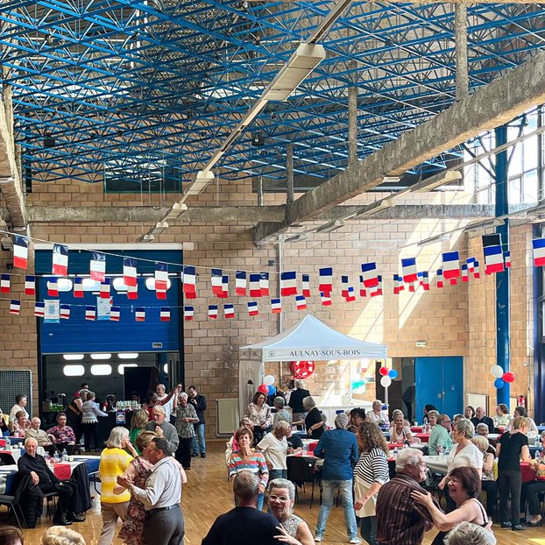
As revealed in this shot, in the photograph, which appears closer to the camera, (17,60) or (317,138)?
(17,60)

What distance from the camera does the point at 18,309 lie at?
840 inches

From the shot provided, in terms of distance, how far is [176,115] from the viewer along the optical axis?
62.6 ft

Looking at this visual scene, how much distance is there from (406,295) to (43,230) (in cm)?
891

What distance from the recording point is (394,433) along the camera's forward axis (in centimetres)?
1311

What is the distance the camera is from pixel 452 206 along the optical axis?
69.1 feet

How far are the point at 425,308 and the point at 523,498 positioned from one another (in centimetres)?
1230

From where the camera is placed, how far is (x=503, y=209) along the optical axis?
21.2 meters

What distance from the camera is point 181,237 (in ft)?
77.7

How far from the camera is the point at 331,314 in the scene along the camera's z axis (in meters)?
23.7

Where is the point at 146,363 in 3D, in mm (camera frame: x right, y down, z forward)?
(-3057, 2204, 23341)

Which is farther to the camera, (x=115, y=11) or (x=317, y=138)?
(x=317, y=138)

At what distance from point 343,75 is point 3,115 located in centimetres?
665

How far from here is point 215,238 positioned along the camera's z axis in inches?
938

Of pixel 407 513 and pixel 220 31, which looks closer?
pixel 407 513

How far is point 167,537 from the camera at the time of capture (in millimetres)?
7372

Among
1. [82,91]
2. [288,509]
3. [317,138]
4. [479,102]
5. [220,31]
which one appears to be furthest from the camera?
[317,138]

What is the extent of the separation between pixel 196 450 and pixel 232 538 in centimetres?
1411

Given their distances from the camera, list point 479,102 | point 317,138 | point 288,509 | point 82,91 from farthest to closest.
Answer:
point 317,138
point 82,91
point 479,102
point 288,509

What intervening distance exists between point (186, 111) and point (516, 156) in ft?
24.4

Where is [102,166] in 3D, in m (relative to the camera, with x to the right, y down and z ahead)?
(-4.00, -2.47, 22.98)

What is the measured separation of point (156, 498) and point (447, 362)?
17.4m

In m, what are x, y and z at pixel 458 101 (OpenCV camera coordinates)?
(2.16, -1.97, 11.57)
